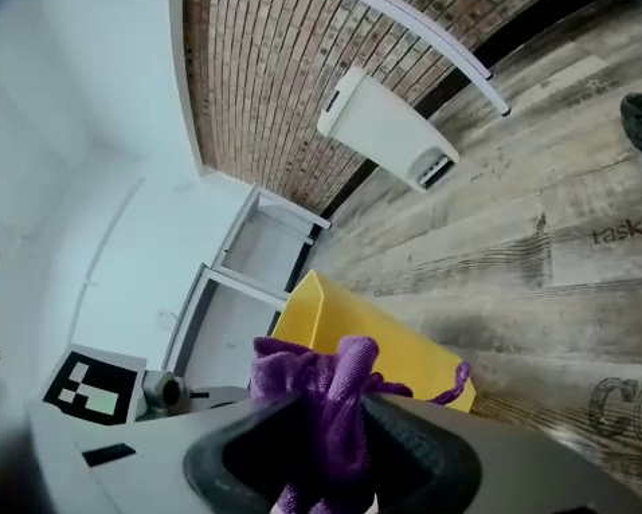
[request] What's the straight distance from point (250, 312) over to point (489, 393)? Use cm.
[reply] About 197.3cm
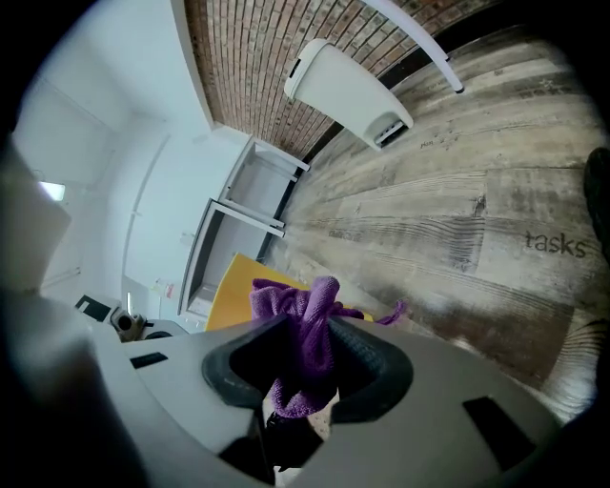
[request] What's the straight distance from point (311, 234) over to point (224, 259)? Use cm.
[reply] About 159.3cm
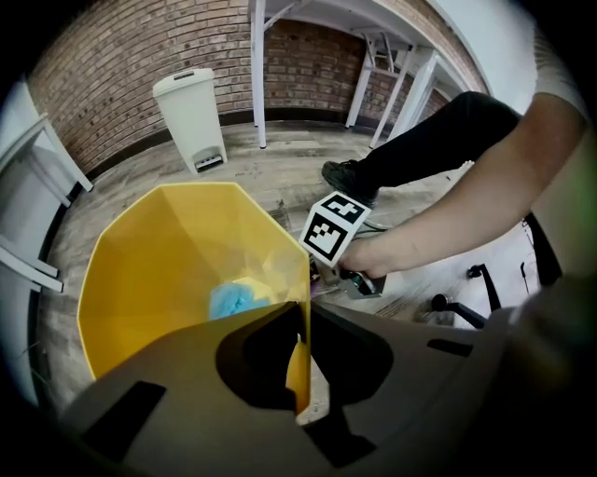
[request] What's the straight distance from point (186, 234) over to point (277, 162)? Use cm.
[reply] About 57.1cm
